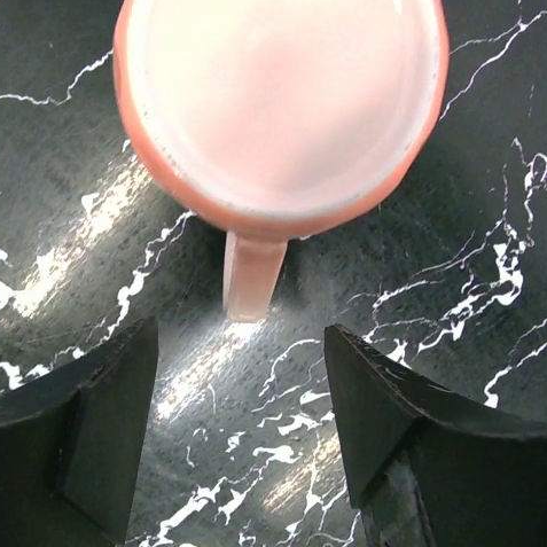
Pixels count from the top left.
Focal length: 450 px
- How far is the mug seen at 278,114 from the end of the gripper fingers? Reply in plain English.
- The mug seen at 278,114 lies roughly 7.4 centimeters from the fingertips.
